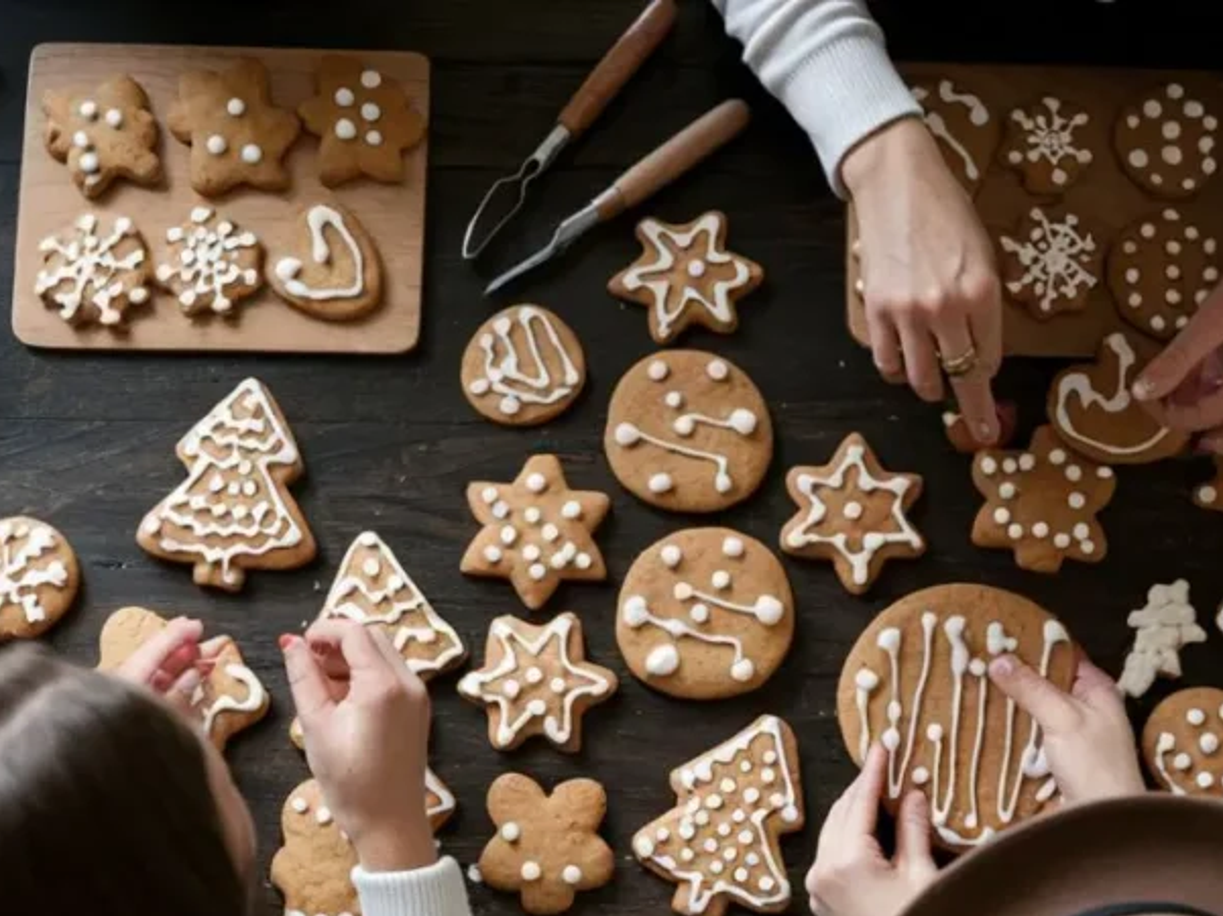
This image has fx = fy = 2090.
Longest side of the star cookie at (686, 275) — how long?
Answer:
3.2 inches.
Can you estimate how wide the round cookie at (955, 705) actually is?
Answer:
4.6 inches.
